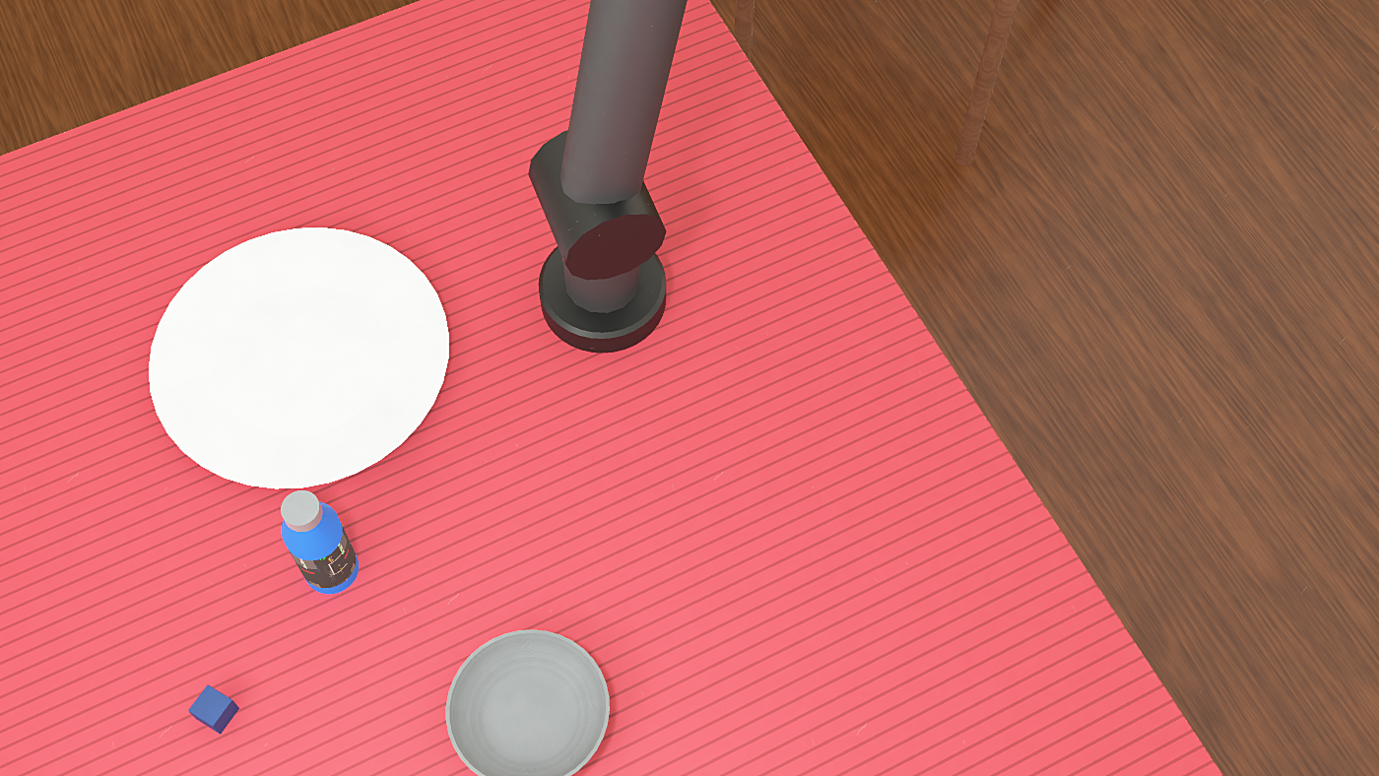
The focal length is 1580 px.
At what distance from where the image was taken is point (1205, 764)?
1.286 metres

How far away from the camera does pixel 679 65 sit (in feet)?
5.283

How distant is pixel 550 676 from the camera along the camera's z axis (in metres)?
1.309

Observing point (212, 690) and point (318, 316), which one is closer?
point (212, 690)

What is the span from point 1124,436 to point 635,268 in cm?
104.0

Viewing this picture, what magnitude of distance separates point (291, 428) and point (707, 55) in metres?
0.568

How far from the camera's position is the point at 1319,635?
2070 millimetres

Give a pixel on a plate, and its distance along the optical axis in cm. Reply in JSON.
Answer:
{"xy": [298, 357], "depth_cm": 144.5}

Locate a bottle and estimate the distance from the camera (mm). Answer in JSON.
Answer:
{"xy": [318, 543], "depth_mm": 1259}

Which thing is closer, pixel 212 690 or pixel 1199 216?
pixel 212 690

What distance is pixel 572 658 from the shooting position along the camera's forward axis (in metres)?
1.302

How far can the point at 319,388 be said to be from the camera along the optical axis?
1.430 metres

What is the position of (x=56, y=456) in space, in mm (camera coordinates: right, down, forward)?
(-559, 60, 1401)

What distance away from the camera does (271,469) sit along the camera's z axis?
4.534 ft

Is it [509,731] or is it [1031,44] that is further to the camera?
[1031,44]

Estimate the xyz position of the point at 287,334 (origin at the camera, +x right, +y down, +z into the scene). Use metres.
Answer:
(-0.370, -0.049, 1.456)

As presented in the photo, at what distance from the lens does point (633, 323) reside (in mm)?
1430

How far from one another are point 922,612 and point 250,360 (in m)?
0.642

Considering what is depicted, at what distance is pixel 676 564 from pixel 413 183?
1.542ft
